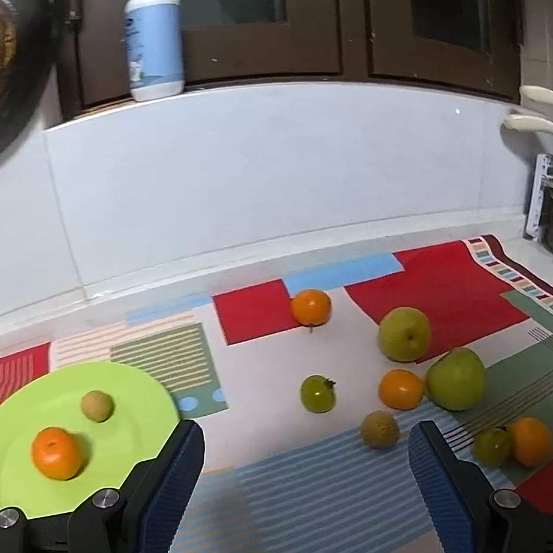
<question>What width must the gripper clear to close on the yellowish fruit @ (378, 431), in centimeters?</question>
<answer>about 2.7cm</answer>
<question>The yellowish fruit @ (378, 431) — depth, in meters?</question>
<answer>about 0.247m</answer>
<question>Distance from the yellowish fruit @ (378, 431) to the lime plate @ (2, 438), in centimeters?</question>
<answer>about 33.2cm</answer>
